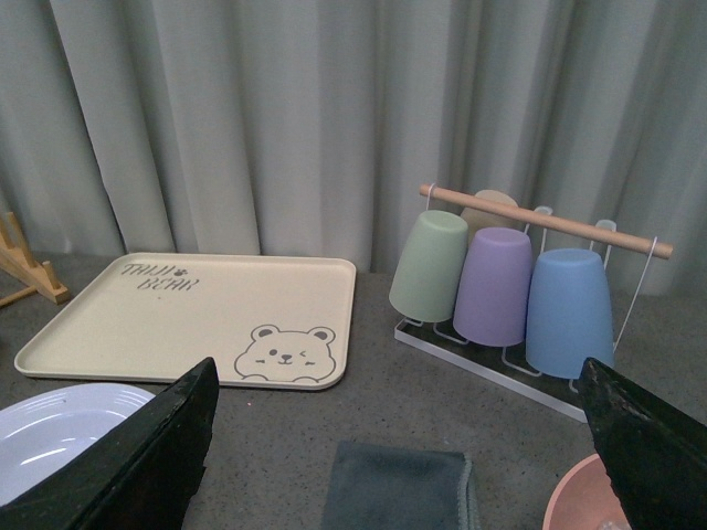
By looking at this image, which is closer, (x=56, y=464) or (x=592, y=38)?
(x=56, y=464)

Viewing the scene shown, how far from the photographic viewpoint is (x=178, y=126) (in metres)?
0.578

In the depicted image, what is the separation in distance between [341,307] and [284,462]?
242mm

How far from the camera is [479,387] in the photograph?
0.476 metres

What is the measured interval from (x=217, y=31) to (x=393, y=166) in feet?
0.924

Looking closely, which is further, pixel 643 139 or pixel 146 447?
pixel 643 139

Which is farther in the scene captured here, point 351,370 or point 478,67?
point 478,67

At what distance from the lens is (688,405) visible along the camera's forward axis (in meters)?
0.456

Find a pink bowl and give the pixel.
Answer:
(587, 502)

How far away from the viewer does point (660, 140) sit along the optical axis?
1.933 ft

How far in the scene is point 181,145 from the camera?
1.944 ft

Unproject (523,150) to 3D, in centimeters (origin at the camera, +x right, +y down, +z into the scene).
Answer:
(22.9, -16.2, 59.3)

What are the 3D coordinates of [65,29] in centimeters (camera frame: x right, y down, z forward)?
(-34.4, -28.8, 52.0)

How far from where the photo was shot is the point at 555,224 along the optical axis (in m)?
0.445

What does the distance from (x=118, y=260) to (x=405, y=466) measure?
552 mm

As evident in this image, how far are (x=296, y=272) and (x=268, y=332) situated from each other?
0.475ft

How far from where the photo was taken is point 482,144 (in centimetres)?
62.4

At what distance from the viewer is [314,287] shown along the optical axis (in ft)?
2.099
